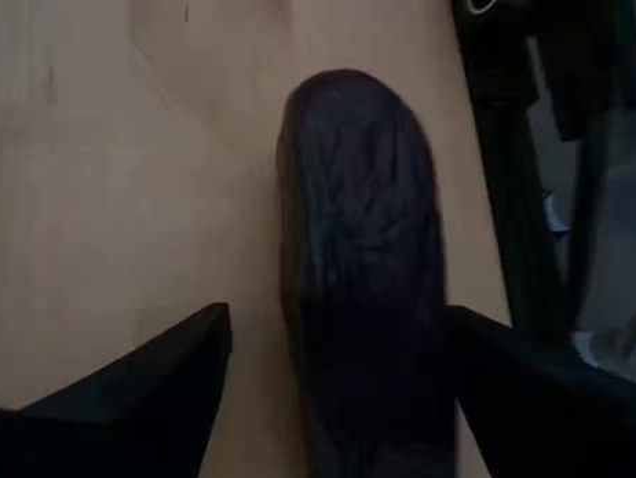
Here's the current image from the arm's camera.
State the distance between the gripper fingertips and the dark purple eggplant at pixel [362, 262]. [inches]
1.0
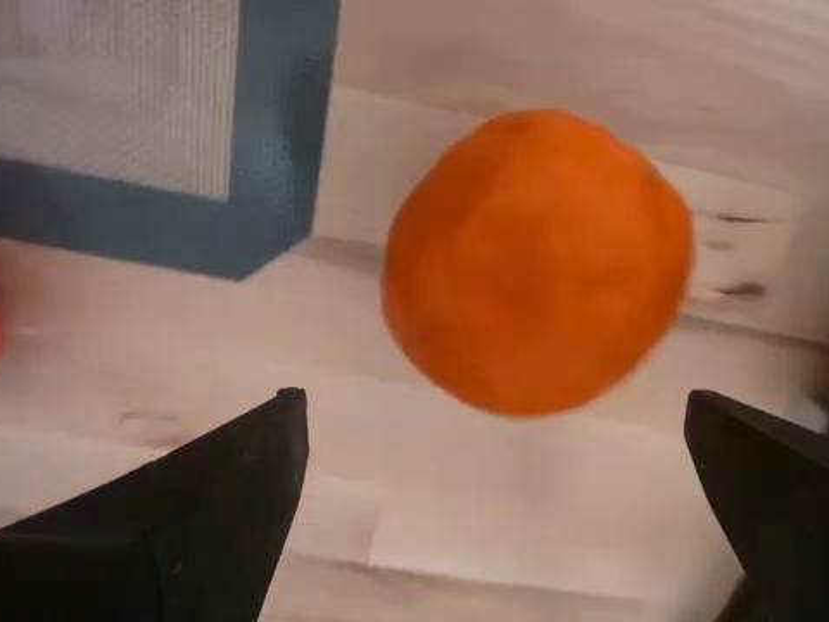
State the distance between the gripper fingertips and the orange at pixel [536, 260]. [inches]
1.3
